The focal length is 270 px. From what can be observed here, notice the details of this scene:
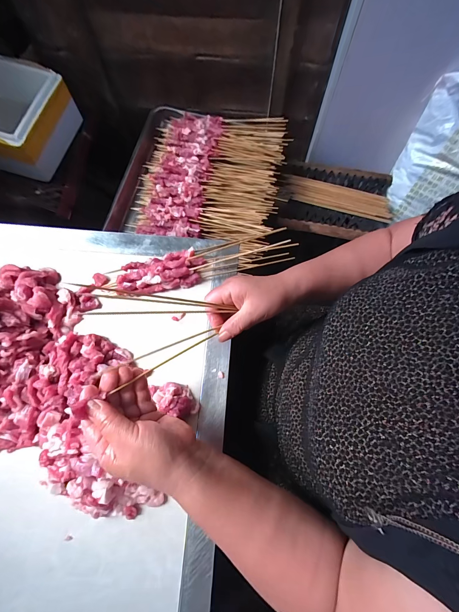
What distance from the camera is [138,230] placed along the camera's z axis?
629 millimetres

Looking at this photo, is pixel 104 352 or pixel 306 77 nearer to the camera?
pixel 104 352

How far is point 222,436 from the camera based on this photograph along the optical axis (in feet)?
1.19

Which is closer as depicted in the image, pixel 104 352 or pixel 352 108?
pixel 104 352

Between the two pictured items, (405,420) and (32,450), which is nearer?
(405,420)

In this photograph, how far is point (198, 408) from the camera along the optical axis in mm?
373

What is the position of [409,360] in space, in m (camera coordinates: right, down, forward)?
(0.158, 0.049, 0.230)

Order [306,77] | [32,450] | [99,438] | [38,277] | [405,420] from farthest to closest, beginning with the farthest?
1. [306,77]
2. [38,277]
3. [32,450]
4. [99,438]
5. [405,420]

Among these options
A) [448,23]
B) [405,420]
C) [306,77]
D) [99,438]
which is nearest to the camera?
[405,420]

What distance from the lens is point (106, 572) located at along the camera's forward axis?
1.040 feet

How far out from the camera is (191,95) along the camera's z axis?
846 mm

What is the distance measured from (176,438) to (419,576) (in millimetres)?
211

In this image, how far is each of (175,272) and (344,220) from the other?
0.57m

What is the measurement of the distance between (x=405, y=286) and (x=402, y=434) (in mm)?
135

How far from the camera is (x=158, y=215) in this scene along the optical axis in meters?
0.62

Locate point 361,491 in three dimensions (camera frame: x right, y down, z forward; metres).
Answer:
(0.108, 0.153, 0.210)

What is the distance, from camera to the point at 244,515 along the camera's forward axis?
24.8cm

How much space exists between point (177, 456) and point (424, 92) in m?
1.04

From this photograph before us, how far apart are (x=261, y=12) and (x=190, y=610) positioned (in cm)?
109.4

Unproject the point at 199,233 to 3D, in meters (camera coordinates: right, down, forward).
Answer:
(-0.065, -0.157, 0.624)

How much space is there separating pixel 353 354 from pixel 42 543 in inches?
17.16

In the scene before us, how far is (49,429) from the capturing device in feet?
1.17

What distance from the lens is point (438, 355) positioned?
21.7cm
